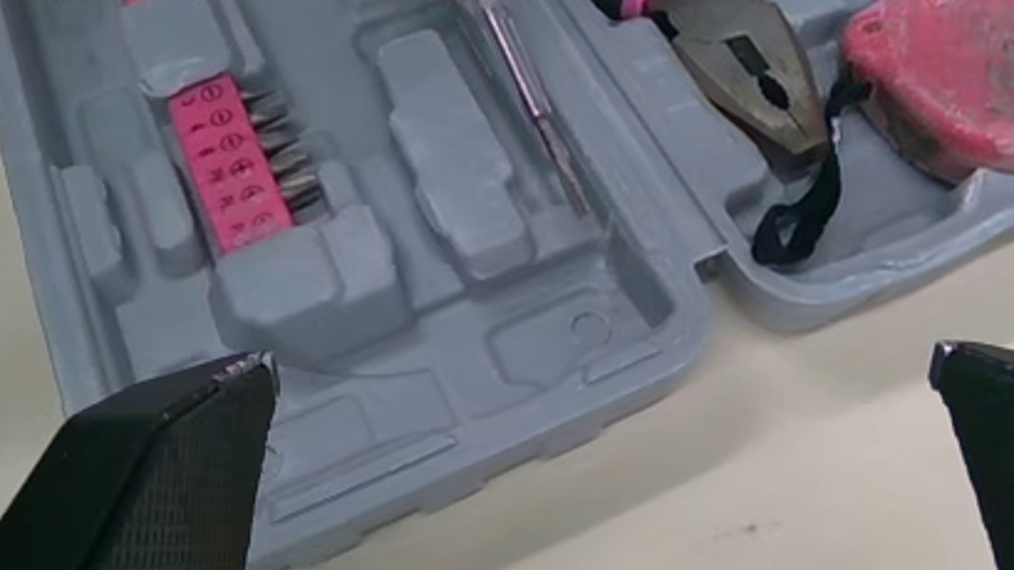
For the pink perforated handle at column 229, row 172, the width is 16 mm.
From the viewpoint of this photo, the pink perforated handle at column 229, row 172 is 210 mm away.
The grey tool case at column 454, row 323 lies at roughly 203 mm from the camera.
